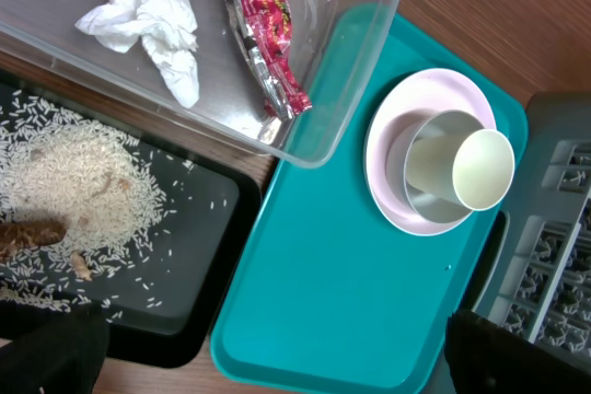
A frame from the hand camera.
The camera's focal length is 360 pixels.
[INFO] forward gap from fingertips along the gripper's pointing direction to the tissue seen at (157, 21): 20.3 cm
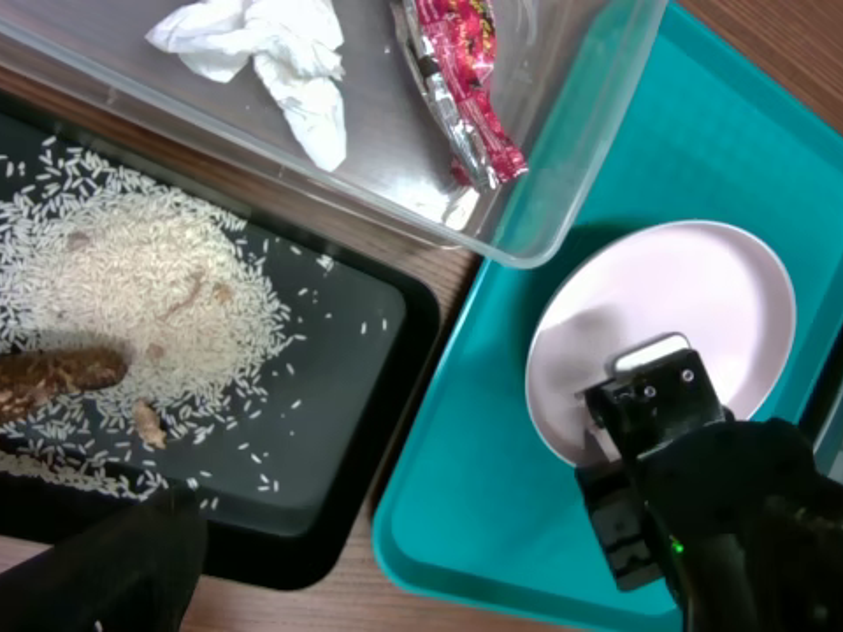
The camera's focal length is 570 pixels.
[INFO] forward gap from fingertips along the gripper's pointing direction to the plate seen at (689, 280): 28.9 cm
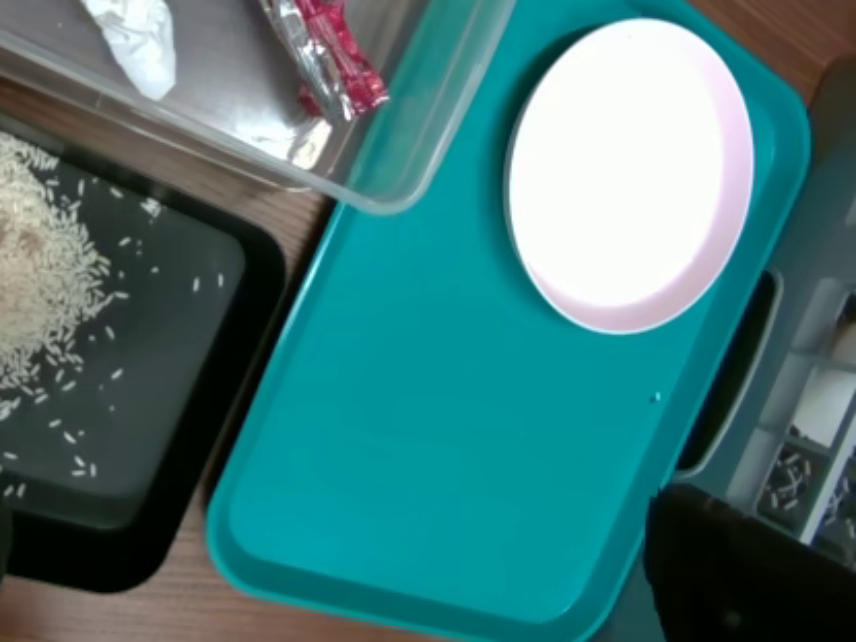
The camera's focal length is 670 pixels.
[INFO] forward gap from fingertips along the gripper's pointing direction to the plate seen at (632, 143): 33.6 cm
